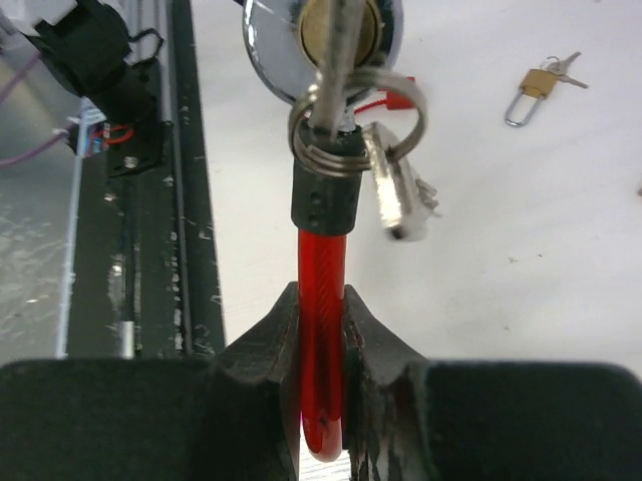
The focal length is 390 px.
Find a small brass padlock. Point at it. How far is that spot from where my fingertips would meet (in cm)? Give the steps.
Where the fingertips would meet: at (322, 294), depth ≈ 14.9 cm
Small brass padlock: at (538, 84), depth ≈ 40.4 cm
Forward = object depth − fingertip depth = 40.4 − 14.9 = 25.5 cm
Right of the fingertips ≈ 22.3 cm
Down from the fingertips ≈ -18.6 cm
Straight-line distance = √(forward² + right² + down²) = √(25.5² + 22.3² + (-18.6)²) = 38.6 cm
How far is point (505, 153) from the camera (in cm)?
39.0
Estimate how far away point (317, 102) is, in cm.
9.6
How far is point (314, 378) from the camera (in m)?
0.115
